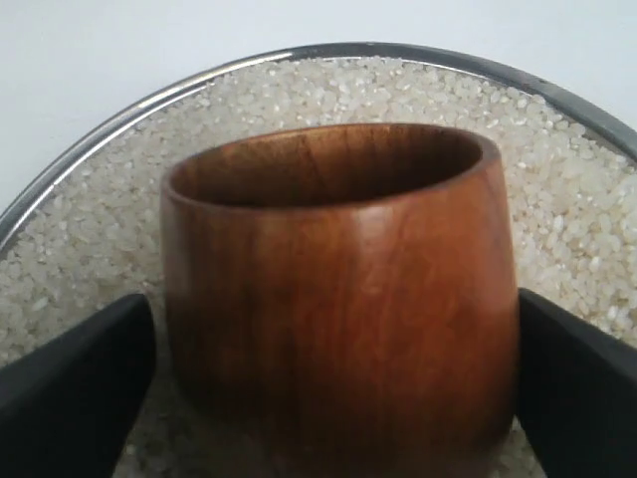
Prompt: Of pixel (309, 249) and pixel (421, 146), which is a longer way from the camera? Tell me briefly.
Response: Probably pixel (421, 146).

Prompt: Of the cup at pixel (338, 298) and pixel (444, 84), which is a longer way from the camera? Tell me briefly.
Response: Probably pixel (444, 84).

Prompt: Of pixel (52, 313) and pixel (469, 350), which is a longer way from the camera? Tell me briefly.
Response: Probably pixel (52, 313).

Prompt: Of pixel (198, 49) and pixel (601, 204), which is a longer way from the camera? Tell me briefly.
Response: Probably pixel (198, 49).

Prompt: Measure the cup at pixel (338, 298) to pixel (469, 350), straight line. Tell me briefly.
Response: That's roughly 2.5 centimeters.

